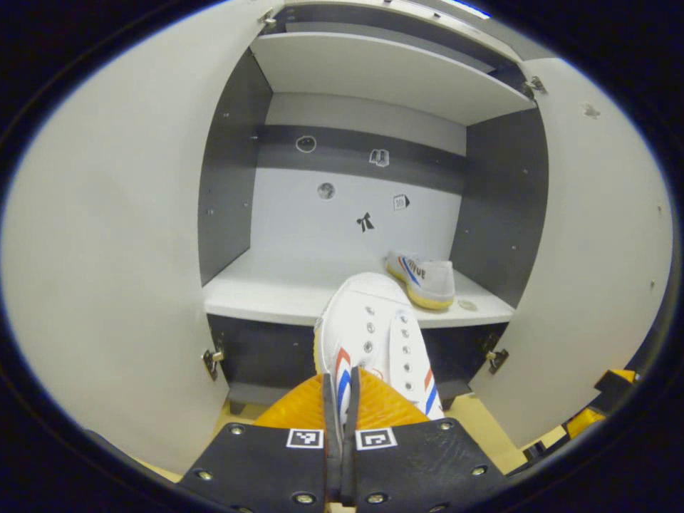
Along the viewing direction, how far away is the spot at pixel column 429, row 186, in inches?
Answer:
~12.2 in
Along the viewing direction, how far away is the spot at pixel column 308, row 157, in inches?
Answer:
~11.0 in
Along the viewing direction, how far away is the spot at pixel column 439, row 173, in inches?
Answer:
~12.0 in
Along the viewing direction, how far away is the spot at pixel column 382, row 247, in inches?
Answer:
~13.2 in
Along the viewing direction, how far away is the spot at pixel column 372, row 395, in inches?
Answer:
~3.8 in
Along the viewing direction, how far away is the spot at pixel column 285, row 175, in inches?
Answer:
~11.2 in
